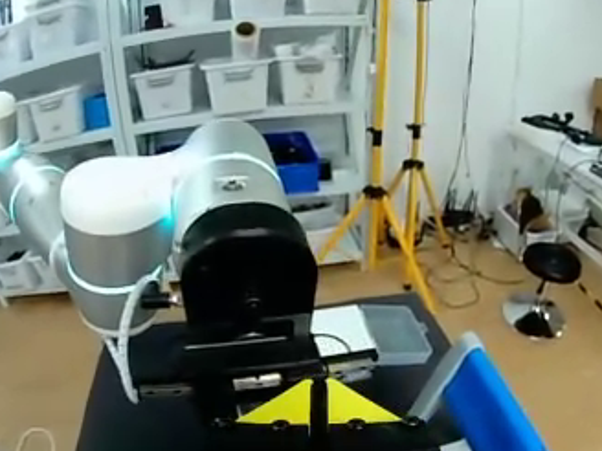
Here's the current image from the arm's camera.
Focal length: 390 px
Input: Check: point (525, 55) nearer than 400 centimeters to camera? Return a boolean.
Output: true
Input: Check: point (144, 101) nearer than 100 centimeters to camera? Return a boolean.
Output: false
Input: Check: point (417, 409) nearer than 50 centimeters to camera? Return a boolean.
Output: true
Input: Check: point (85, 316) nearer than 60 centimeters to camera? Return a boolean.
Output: true
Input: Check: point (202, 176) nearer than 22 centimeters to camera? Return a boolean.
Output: false
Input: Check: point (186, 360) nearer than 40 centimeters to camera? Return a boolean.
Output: true
